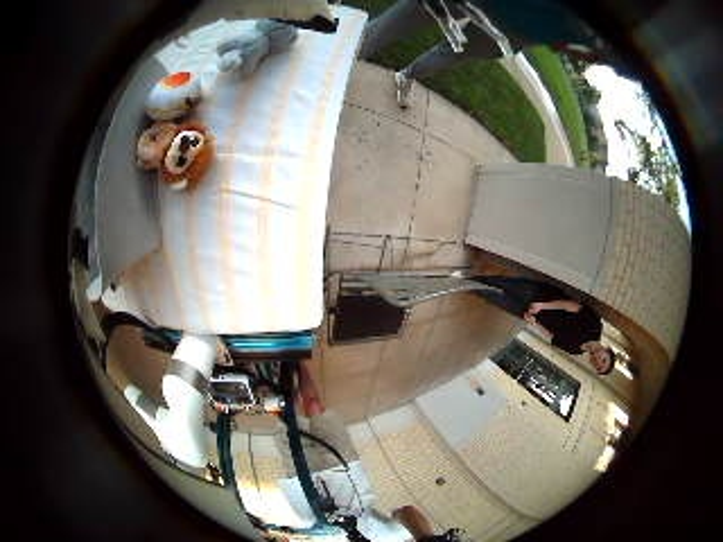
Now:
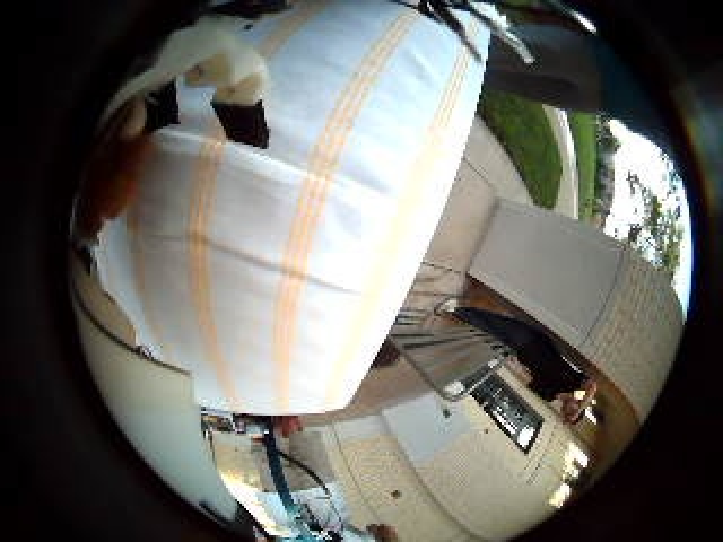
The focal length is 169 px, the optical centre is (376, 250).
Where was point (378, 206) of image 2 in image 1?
[293, 163]
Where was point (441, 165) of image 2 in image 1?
[323, 136]
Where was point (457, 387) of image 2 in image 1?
[487, 364]
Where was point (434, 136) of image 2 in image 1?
[315, 125]
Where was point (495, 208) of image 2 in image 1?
[477, 174]
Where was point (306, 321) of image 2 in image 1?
[271, 226]
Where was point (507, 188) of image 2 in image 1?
[486, 154]
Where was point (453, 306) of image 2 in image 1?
[458, 277]
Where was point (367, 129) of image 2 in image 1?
[281, 135]
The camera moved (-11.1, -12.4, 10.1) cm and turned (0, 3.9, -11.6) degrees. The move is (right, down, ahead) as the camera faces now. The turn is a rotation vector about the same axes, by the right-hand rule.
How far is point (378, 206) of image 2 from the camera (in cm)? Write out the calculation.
In image 1: (293, 163)
Lens distortion: too large to triangulate
Estimated depth: about 11.1 cm
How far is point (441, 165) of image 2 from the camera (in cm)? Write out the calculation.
In image 1: (323, 136)
Lens distortion: too large to triangulate
Estimated depth: about 11.9 cm
